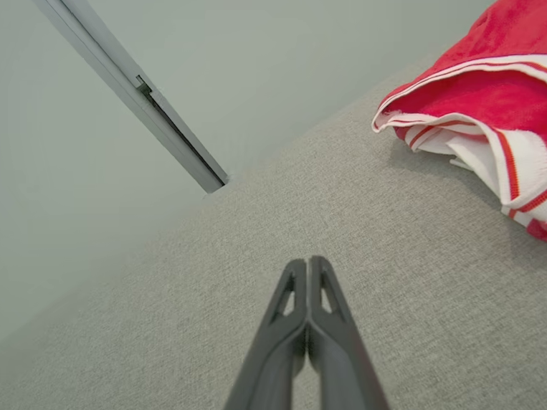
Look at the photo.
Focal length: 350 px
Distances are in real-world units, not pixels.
A straight line from pixel [406, 281] to pixel [497, 58] would be 14.2 cm long.
The picture puts pixel [389, 282] at a depth of 19.4 cm.
In this image, the depth of pixel [58, 64] is roughly 68.0 cm.
The distance from the camera to pixel [406, 281] is 18.9 cm.
Straight-line distance, pixel [389, 282] to pixel [454, 16]: 74.5 cm.
Measured from the camera, pixel [436, 93] is 23.7 cm away.
